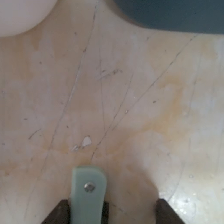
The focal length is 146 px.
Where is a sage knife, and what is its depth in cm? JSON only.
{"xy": [88, 211], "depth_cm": 9.0}
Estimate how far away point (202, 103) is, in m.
0.096
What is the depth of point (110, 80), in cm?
9.6
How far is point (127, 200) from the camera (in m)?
0.098
